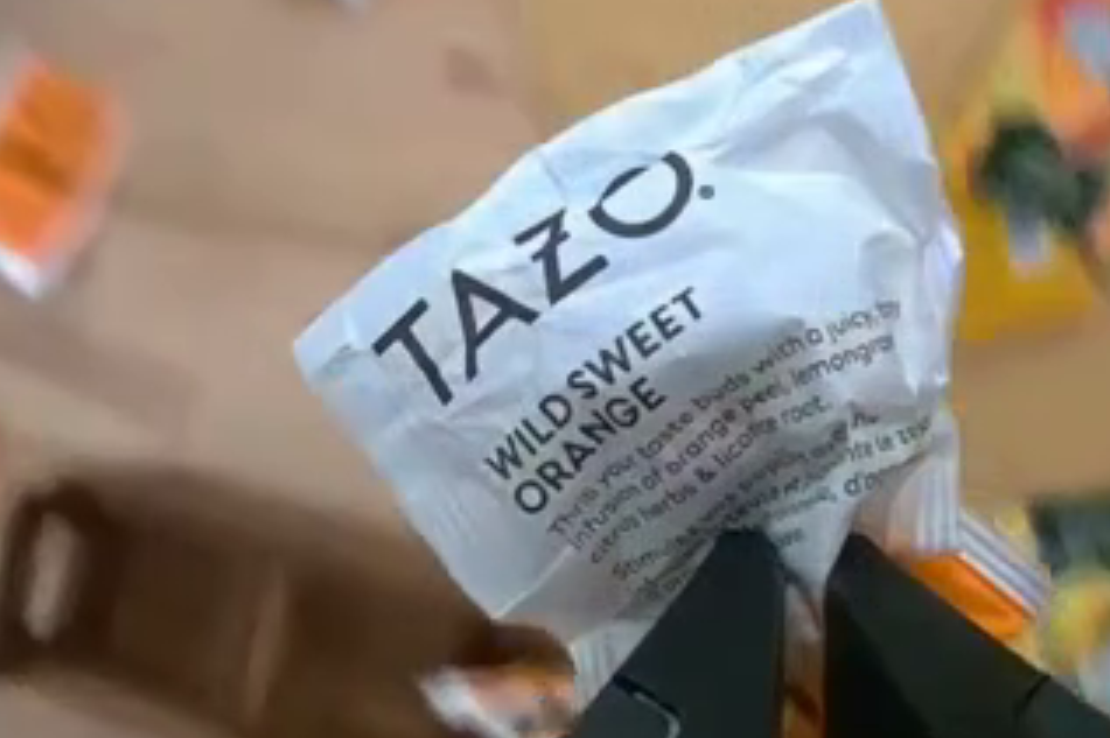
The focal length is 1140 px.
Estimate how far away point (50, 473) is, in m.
0.45
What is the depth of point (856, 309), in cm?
10.2
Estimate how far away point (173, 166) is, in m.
0.43
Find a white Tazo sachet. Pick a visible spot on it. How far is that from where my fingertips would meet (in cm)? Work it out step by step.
Where the fingertips would meet: at (818, 594), depth ≈ 10.9 cm
White Tazo sachet: at (625, 372), depth ≈ 10.2 cm
Forward = object depth - fingertip depth = 10.2 - 10.9 = -0.7 cm
Right of the fingertips ≈ -1.8 cm
Down from the fingertips ≈ -2.1 cm
Total distance = sqrt(forward^2 + right^2 + down^2) = sqrt((-0.7)^2 + (-1.8)^2 + (-2.1)^2) = 2.9 cm
